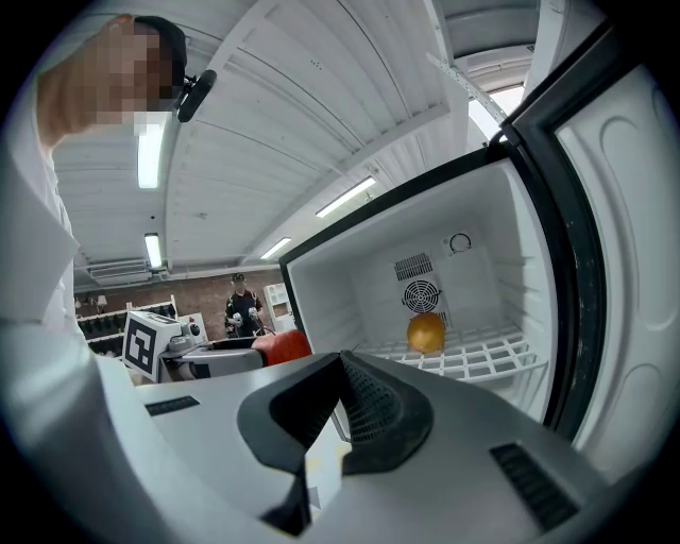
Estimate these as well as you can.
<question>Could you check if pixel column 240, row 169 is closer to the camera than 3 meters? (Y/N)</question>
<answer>Y.</answer>
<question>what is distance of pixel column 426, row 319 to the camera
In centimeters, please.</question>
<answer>26.4 centimeters.</answer>
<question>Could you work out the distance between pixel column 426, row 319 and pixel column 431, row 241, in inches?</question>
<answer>7.1 inches.</answer>
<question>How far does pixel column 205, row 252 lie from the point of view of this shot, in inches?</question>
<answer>121.1 inches.</answer>
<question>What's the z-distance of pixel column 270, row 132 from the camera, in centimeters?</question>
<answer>129.4 centimeters.</answer>
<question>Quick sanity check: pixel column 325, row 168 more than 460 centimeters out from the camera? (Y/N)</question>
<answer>N.</answer>
